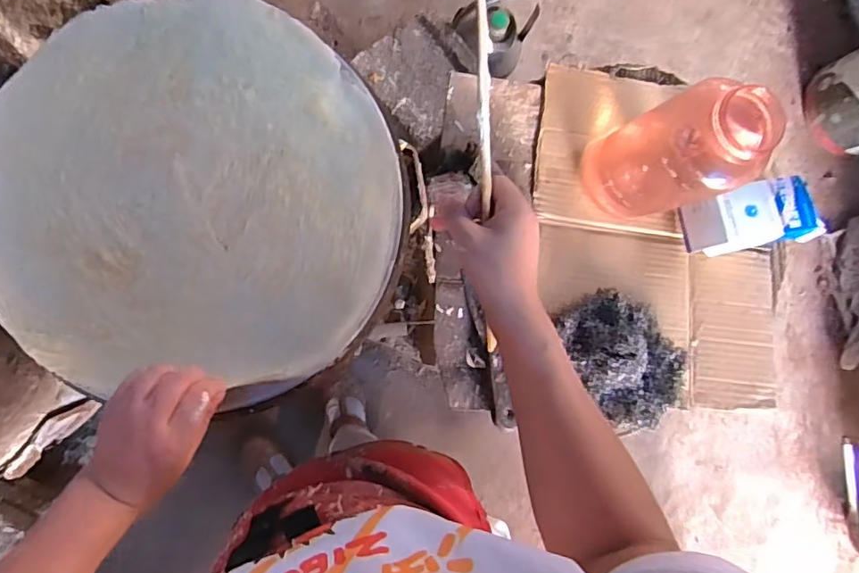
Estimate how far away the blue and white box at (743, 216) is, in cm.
64.5
